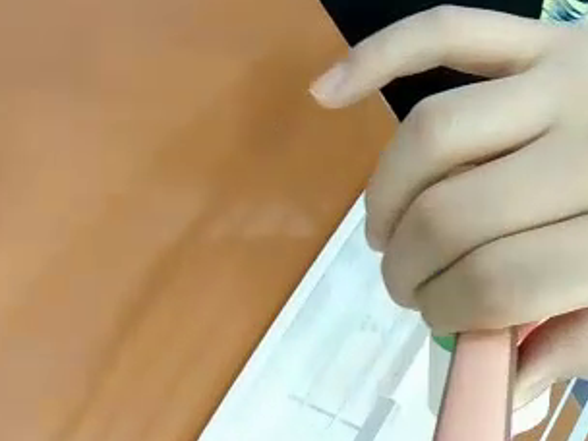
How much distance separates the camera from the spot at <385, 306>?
61.8 centimeters

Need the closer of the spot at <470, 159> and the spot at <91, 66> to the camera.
The spot at <470, 159>

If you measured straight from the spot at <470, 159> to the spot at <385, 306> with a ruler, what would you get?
44.0 centimeters

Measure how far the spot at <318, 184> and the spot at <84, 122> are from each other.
20.1 centimeters

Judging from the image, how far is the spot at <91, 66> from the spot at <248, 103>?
12.2 centimeters

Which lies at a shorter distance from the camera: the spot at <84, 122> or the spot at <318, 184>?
The spot at <84, 122>

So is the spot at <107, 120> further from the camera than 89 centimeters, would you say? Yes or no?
No

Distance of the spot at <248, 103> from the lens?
49.7 centimeters

